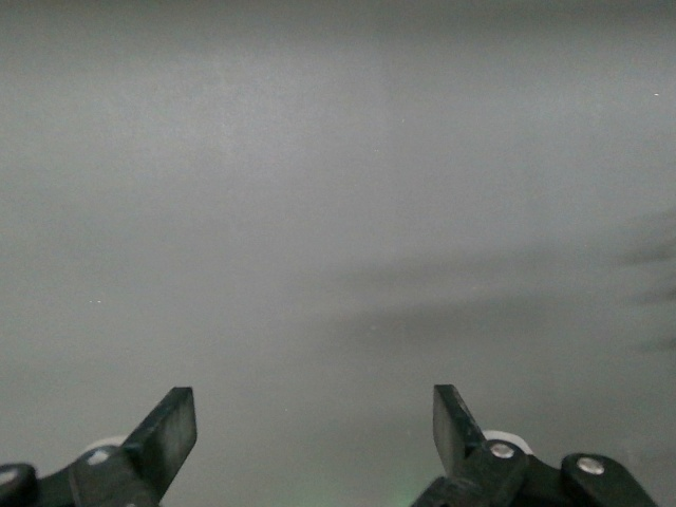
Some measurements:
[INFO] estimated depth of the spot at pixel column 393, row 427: 620 mm
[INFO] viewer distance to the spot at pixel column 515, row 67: 533 mm
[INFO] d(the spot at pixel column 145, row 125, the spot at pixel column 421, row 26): 378 mm
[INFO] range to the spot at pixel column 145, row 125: 528 mm
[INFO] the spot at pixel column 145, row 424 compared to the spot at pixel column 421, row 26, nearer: the spot at pixel column 145, row 424
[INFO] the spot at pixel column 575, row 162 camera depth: 559 mm
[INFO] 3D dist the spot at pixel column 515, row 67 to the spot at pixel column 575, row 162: 153 mm
